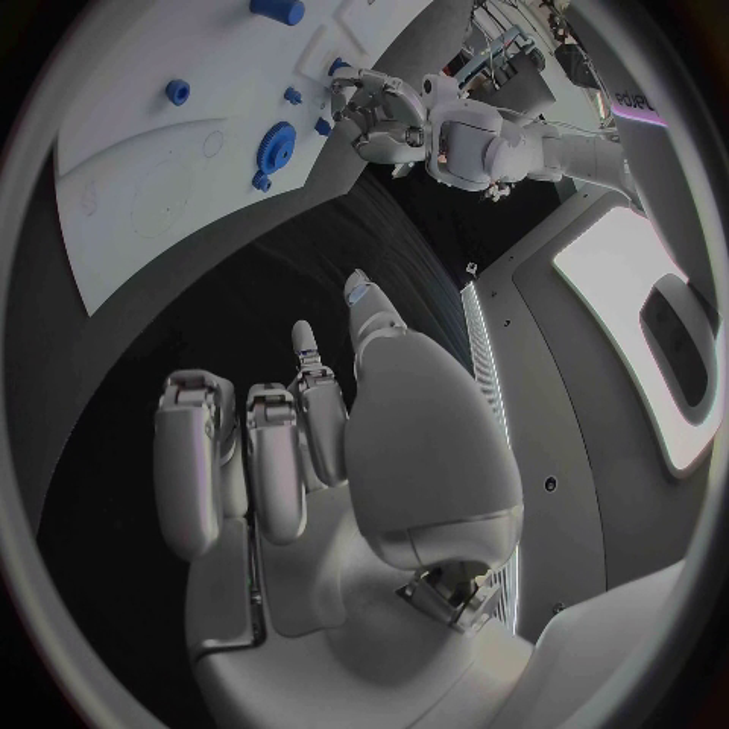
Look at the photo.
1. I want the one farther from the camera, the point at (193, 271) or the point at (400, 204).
The point at (400, 204).
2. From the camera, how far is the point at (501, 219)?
2.25 m.
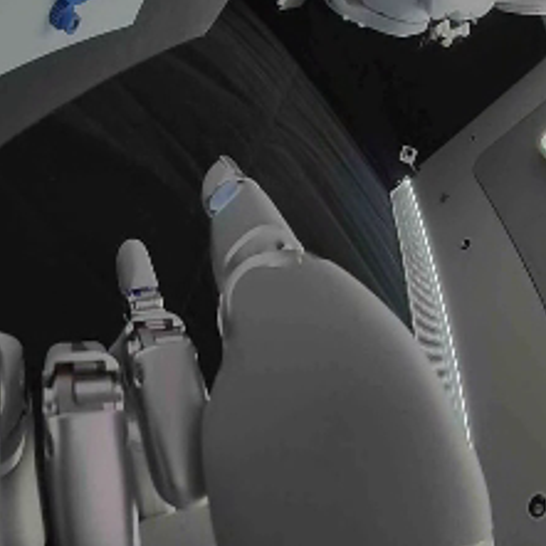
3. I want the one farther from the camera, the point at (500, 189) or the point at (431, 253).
The point at (431, 253).
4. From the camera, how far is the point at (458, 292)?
1.97 m.
